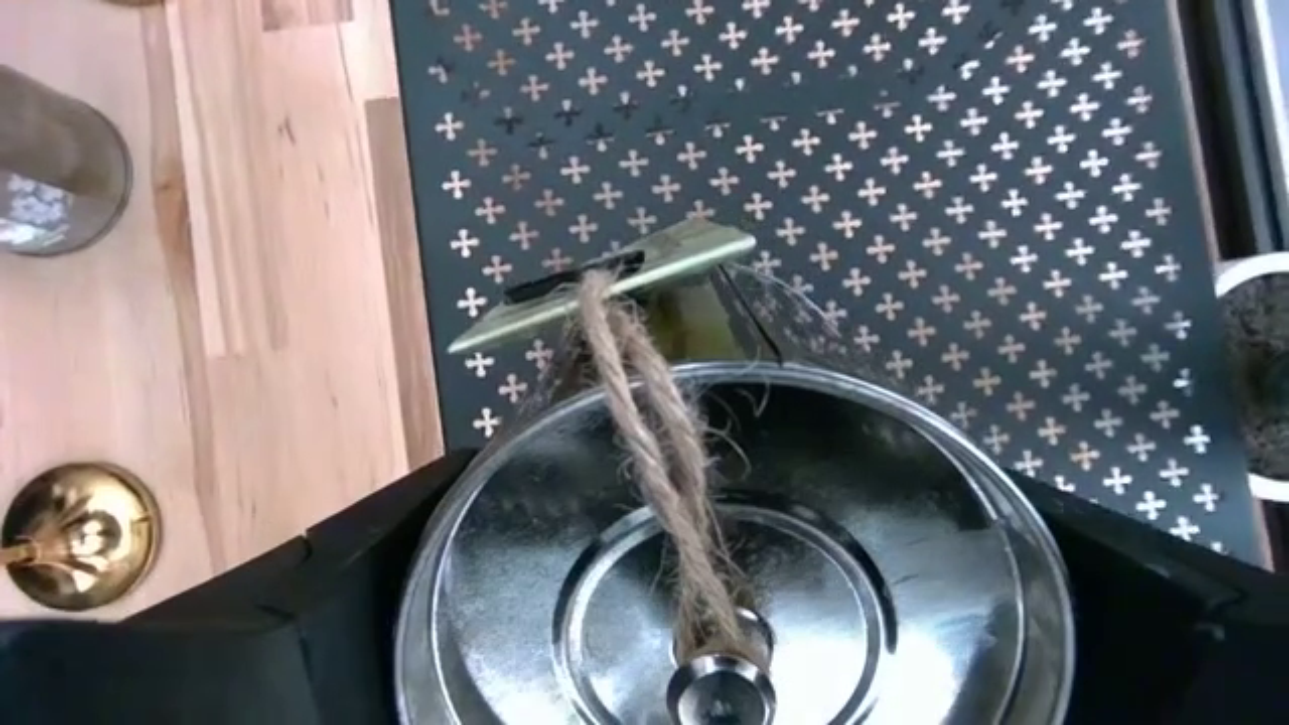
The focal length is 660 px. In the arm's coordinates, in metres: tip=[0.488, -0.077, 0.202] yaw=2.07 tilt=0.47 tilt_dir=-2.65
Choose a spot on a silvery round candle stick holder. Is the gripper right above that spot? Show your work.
Silvery round candle stick holder: pixel (516, 585)
Where the gripper would land: (719, 473)
Error right in the picture ≈ -0.027 m
Error up in the picture ≈ -0.012 m
Picture right, in the arm's axes = (cos(yaw), sin(yaw)) = (cos(2.07), sin(2.07)) = (-0.479, 0.878)
Picture up, in the arm's axes = (-sin(yaw), cos(yaw)) = (-0.878, -0.479)
Move = error right × picture right + error up × picture up = -0.027 × (-0.479, 0.878) + (-0.012) × (-0.878, -0.479) = (0.023, -0.018) m
Target = tip + move = (0.488, -0.077) + (0.023, -0.018) = (0.511, -0.095) m
Distance to move = √(0.023² + (-0.018)²) = 0.029 m
Lined up (within 0.02 m)? 0.029 ≥ 0.02, so no
